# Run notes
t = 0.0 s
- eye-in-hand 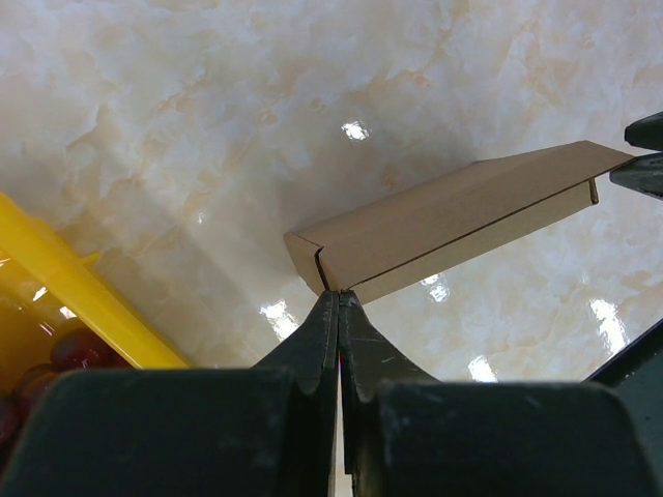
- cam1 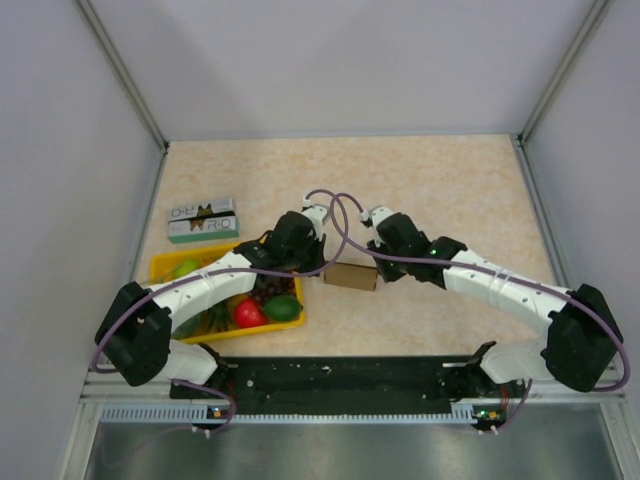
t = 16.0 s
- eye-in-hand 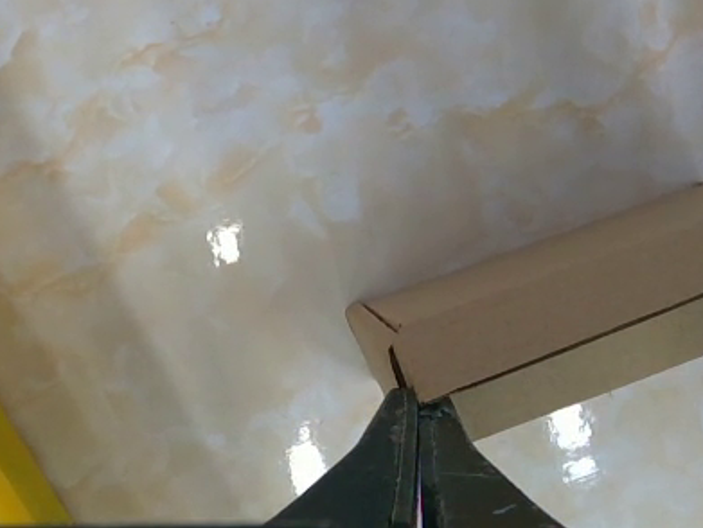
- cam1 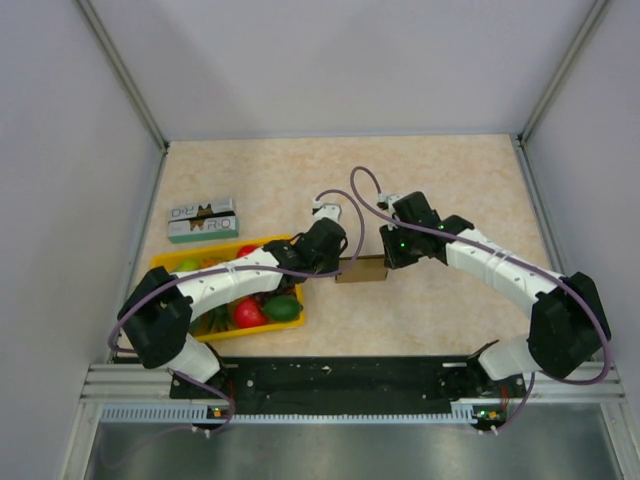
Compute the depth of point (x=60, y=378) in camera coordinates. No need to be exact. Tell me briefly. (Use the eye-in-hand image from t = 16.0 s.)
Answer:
Roughly 22 cm from the viewpoint.
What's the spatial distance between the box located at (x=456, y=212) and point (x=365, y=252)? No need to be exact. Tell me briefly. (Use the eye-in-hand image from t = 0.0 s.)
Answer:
About 4 cm, straight-line.
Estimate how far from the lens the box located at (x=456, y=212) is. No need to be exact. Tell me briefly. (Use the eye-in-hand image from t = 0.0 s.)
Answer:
About 16 cm from the camera.
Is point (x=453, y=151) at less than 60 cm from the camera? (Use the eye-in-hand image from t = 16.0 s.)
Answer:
Yes.
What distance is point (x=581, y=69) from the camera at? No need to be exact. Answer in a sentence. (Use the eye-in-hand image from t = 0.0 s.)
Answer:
I'd say 27 cm.
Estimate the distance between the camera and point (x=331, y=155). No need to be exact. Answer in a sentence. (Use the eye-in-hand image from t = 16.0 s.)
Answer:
Its depth is about 22 cm.
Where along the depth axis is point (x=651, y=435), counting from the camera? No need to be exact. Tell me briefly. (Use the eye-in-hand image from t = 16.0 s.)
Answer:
Maybe 24 cm.
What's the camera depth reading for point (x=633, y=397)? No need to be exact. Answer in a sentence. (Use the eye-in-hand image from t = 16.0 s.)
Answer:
It's 24 cm away.
